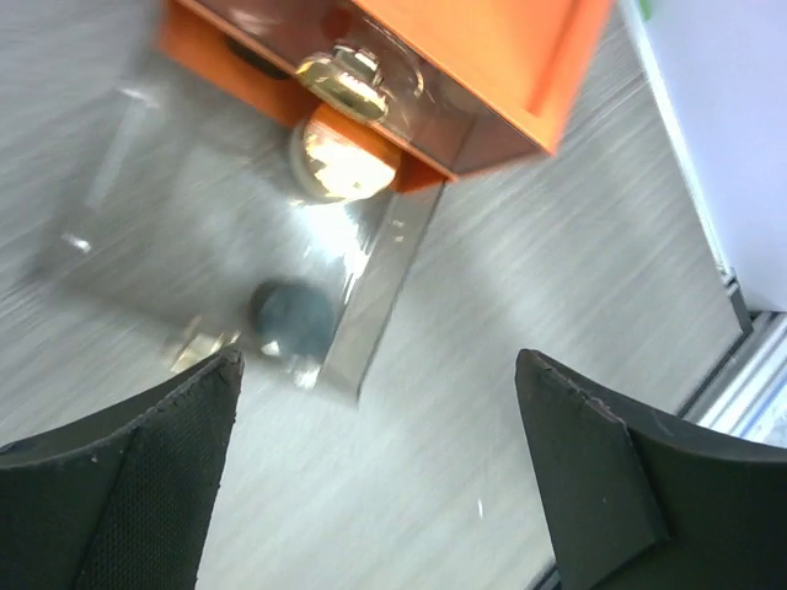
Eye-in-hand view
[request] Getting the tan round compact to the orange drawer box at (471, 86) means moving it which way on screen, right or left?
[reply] right
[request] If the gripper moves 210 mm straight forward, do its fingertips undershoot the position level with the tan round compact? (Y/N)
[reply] N
